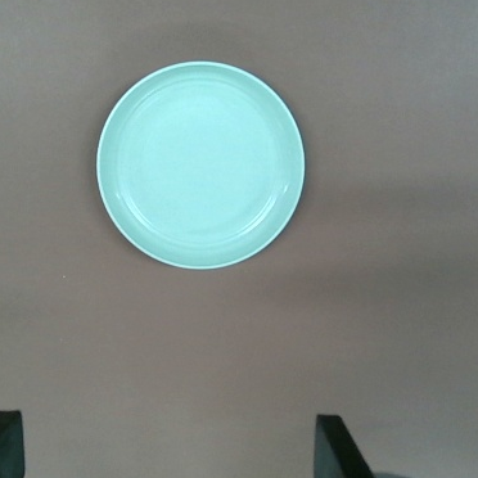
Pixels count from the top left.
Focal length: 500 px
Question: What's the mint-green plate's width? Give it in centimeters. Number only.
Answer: 19.8

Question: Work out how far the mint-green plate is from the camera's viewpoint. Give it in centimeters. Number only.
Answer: 49.4

